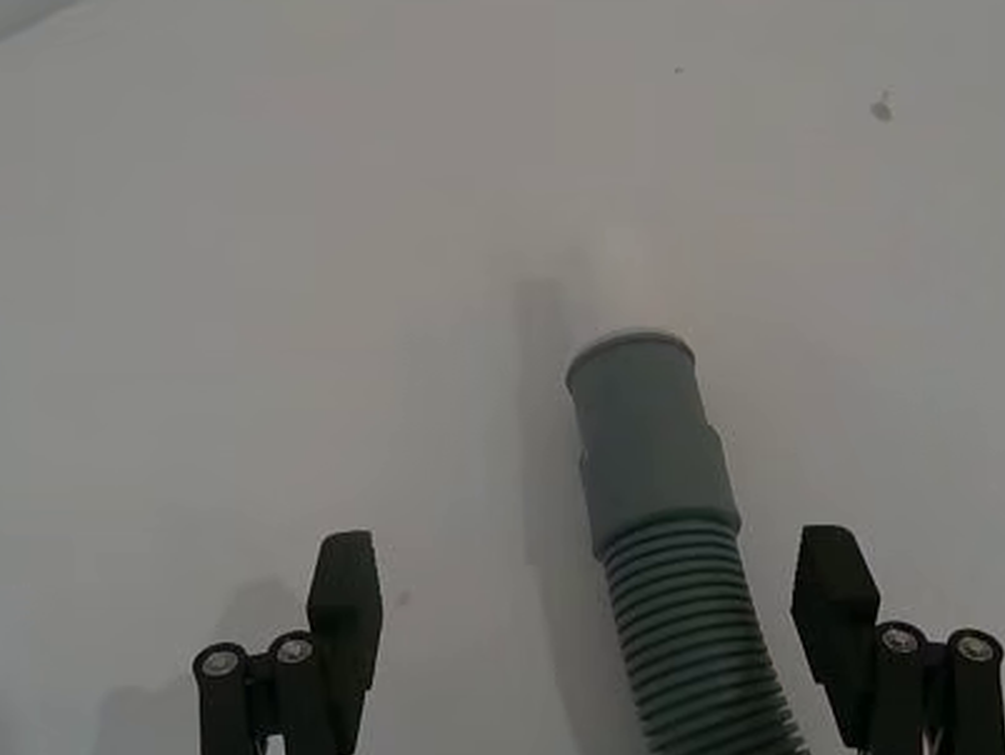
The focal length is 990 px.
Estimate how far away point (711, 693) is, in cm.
16.4
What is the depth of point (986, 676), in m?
0.140
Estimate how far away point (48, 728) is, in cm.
20.4
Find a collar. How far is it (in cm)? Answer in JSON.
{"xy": [643, 433], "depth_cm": 18.1}
